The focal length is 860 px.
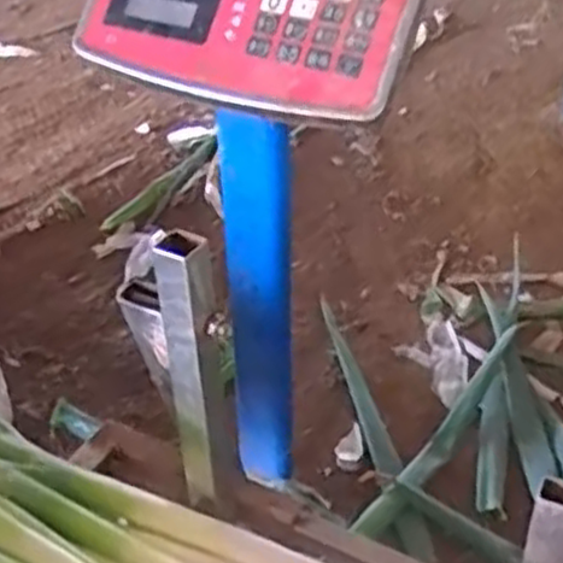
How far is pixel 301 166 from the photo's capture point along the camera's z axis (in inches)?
71.06

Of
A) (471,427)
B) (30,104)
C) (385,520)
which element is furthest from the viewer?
(30,104)

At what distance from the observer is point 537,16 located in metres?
2.511

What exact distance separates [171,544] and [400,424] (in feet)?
1.960

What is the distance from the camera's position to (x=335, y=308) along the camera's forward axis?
1.380 metres

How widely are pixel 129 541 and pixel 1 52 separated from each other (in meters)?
2.091

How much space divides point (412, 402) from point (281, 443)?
37.2 centimetres

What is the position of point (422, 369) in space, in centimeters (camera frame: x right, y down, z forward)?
(20.4, 12.7, 123.3)

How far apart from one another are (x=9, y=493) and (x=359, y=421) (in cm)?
59.4

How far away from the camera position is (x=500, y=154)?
1.753 m

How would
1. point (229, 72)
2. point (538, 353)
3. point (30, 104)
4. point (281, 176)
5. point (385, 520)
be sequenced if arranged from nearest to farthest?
point (229, 72)
point (281, 176)
point (385, 520)
point (538, 353)
point (30, 104)

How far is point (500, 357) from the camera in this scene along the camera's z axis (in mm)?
1213

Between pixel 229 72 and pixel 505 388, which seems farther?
pixel 505 388

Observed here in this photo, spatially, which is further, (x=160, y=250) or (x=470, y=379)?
(x=470, y=379)

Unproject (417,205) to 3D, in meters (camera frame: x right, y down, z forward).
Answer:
(0.265, -0.148, 1.661)

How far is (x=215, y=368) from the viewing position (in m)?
0.608

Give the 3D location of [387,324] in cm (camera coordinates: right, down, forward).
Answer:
(16.7, 6.8, 134.8)

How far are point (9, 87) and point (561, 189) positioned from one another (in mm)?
1346

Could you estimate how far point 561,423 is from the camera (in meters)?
1.131

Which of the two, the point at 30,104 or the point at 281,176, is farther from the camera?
the point at 30,104

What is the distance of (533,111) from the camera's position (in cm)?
186.7

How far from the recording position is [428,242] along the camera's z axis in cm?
153.9

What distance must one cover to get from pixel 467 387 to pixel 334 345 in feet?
0.703
